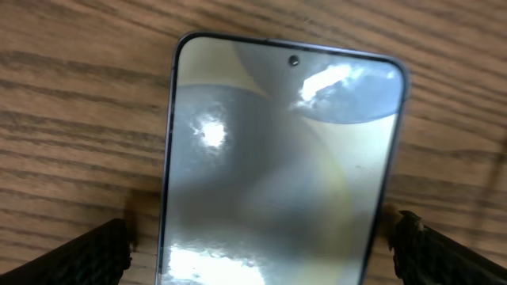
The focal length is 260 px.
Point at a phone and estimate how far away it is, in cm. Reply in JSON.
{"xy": [286, 107], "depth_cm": 8.2}
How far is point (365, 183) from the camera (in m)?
0.09
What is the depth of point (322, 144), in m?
0.09
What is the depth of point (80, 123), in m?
0.09
